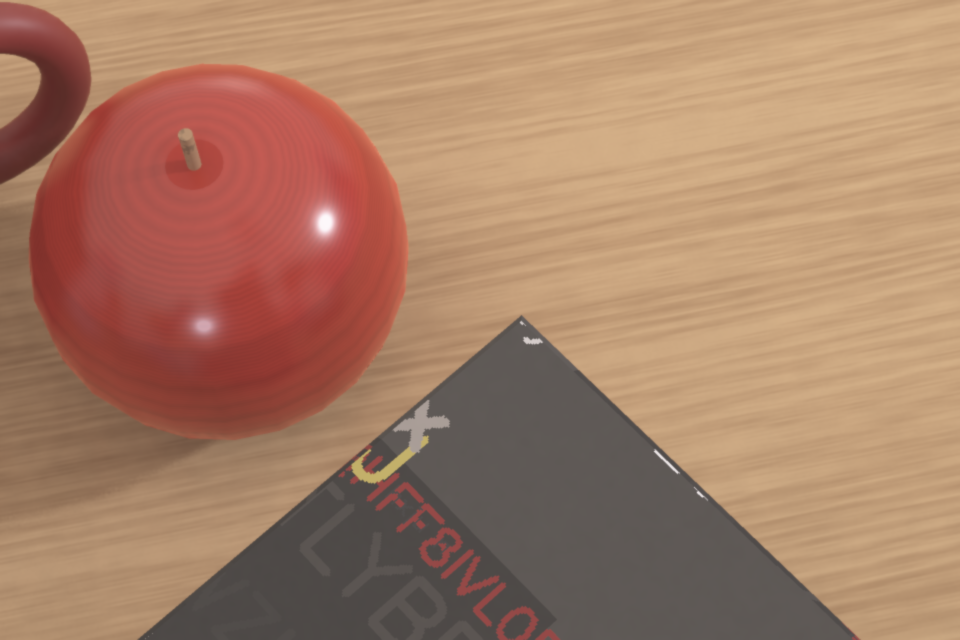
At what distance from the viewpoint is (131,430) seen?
1.288 feet

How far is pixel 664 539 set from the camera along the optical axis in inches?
7.76

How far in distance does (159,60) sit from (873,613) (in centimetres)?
19.6

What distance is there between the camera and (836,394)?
1.289 ft

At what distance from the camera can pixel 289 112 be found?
35.3 centimetres

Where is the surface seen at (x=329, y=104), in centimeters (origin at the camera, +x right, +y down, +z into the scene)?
(-2.8, -4.1, 36.5)

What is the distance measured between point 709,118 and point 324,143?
0.348 ft

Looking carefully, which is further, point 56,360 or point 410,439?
point 56,360

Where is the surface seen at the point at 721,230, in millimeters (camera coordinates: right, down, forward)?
(51, -19, 410)

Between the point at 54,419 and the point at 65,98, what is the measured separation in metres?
0.065

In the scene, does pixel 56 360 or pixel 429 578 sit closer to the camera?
pixel 429 578

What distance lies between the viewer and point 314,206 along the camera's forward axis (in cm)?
34.5

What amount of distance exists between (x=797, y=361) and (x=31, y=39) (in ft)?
0.541

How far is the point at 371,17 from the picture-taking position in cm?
43.5

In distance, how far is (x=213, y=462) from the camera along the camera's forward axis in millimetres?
389

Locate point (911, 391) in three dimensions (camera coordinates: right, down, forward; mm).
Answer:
(88, 15, 393)

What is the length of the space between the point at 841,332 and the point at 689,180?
47 mm

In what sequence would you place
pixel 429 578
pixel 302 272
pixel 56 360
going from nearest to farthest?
pixel 429 578, pixel 302 272, pixel 56 360

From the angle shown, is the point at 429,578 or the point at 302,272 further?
the point at 302,272

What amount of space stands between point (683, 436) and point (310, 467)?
0.075m

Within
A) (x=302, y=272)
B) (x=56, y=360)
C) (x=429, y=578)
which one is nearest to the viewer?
(x=429, y=578)

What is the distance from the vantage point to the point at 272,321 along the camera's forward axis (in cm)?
34.2

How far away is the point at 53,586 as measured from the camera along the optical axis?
37.9 centimetres
